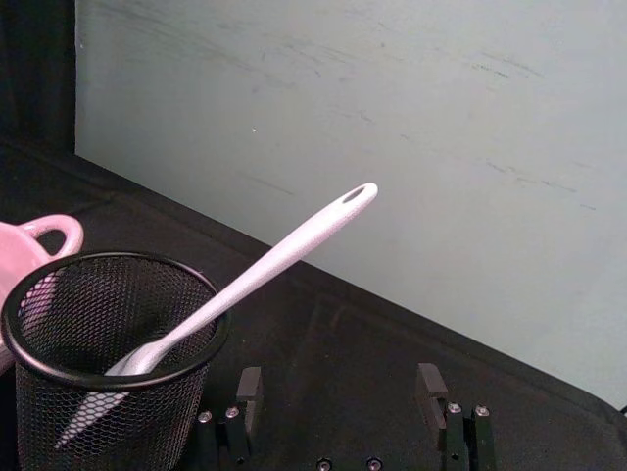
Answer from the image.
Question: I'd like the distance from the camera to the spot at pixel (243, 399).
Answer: around 0.142 meters

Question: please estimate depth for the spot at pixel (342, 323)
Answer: around 0.370 meters

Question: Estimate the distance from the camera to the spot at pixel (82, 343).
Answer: around 0.209 meters

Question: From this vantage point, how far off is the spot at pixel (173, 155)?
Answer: around 0.797 meters

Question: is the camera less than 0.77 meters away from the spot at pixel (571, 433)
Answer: yes

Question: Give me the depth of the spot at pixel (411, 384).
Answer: around 0.330 meters

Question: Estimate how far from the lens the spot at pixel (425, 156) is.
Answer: around 0.649 meters

